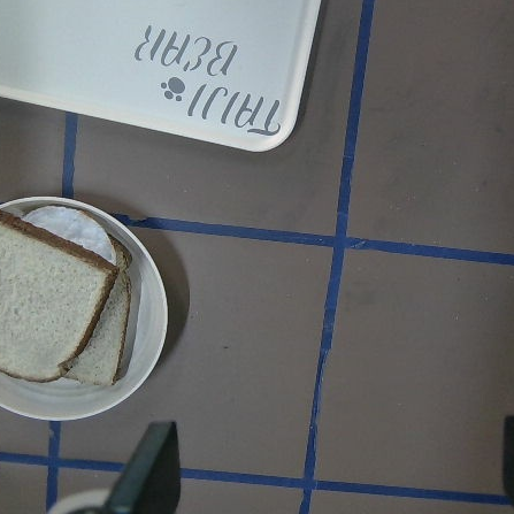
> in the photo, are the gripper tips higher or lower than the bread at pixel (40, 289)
In the photo, the gripper tips appear lower than the bread at pixel (40, 289).
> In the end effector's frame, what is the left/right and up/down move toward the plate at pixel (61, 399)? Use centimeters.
You'd move 22.9 centimetres left and 12.6 centimetres down.
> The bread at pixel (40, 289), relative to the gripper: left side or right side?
It's left for the bread at pixel (40, 289).
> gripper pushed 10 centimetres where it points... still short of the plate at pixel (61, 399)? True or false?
True.
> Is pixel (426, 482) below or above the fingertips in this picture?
Pixel (426, 482) appears below the fingertips in the picture.
